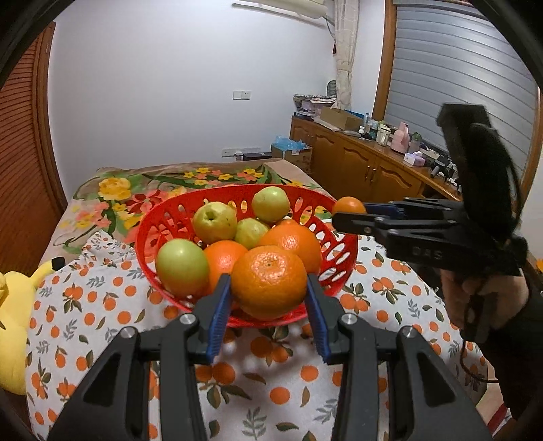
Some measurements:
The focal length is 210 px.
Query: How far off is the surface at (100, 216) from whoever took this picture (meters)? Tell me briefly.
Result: Approximately 0.710 meters.
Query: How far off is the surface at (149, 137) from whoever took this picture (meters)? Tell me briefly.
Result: Approximately 1.597 meters.
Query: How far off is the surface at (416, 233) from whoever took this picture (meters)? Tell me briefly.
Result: Approximately 0.112 meters.
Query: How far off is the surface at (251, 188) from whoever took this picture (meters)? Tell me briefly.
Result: Approximately 0.327 meters.
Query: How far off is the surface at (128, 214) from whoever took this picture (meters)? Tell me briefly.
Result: Approximately 0.798 meters.
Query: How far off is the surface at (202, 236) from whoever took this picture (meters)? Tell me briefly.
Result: Approximately 0.253 meters.
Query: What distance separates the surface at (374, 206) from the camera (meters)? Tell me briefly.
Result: Looks like 0.192 meters.
